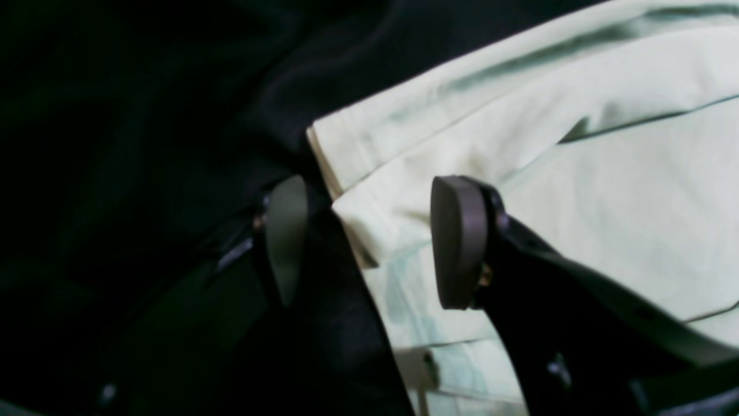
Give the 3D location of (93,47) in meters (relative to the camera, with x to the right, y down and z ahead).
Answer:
(-0.173, -0.100, 0.188)

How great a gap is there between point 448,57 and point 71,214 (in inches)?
9.05

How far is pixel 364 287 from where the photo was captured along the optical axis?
0.169 m

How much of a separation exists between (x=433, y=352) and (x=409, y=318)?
20mm

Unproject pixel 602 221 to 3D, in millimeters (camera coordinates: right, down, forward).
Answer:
(112, 5, 154)

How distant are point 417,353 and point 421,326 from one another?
1.4 cm

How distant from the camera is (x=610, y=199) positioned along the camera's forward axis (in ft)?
0.503

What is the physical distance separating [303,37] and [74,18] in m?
0.144

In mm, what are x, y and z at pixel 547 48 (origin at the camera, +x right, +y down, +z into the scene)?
(86, -82, 157)

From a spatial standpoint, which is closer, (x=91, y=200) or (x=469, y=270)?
(x=469, y=270)

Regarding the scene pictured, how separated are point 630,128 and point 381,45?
0.434 feet

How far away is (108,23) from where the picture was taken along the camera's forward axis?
18.8 cm

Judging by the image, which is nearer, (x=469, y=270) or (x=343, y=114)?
(x=469, y=270)

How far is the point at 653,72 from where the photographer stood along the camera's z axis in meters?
0.148

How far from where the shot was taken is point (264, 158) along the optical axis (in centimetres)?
17.7

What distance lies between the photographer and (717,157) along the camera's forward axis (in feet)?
0.484

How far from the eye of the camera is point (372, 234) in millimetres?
158

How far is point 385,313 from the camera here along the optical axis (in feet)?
0.544

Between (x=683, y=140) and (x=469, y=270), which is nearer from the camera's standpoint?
(x=469, y=270)

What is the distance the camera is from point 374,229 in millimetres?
157

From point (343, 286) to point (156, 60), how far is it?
0.574 ft
